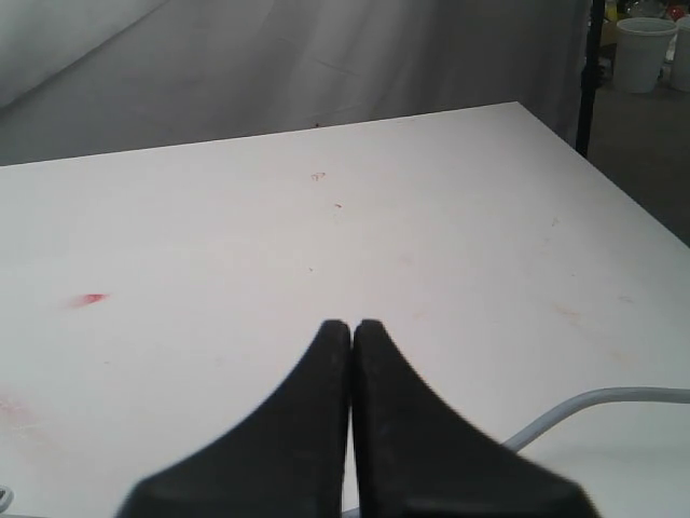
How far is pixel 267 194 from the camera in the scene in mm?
543

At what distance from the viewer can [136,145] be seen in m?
0.940

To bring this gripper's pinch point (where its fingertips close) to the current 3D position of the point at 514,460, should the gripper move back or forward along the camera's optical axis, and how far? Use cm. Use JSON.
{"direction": "back", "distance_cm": 5.6}

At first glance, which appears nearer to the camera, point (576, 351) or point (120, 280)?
point (576, 351)

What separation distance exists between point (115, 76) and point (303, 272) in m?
0.630

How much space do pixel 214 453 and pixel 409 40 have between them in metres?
0.944

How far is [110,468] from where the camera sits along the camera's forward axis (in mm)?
293

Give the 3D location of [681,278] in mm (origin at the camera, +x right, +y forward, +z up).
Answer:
(245, 390, -31)

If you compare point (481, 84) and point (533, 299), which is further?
point (481, 84)

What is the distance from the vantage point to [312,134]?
2.180 feet

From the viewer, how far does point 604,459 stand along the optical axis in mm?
280

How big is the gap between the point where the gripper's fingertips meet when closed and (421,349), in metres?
0.241

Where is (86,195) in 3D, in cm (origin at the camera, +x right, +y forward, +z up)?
(-27.2, 56.7, 4.3)

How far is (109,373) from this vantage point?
0.352m

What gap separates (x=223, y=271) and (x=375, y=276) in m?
0.126

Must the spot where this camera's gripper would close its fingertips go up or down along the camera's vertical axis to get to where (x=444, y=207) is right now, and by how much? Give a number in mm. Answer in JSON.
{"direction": "up", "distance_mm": 61}

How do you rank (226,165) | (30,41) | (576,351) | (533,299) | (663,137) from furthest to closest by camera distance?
(663,137), (30,41), (226,165), (533,299), (576,351)

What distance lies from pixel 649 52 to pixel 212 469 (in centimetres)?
293.8

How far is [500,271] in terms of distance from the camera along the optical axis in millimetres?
413

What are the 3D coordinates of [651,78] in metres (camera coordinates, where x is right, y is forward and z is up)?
(1.464, 2.554, 0.753)

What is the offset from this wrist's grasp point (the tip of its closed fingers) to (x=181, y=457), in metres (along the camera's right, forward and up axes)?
(-0.091, 0.176, -0.088)

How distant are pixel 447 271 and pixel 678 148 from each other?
216.1 cm

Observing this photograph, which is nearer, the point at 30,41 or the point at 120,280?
the point at 120,280

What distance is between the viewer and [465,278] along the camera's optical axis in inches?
16.11

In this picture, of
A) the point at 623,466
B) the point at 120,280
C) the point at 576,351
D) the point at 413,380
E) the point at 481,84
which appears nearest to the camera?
the point at 413,380

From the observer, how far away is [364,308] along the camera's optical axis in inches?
15.32

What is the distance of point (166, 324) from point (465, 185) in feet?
1.017
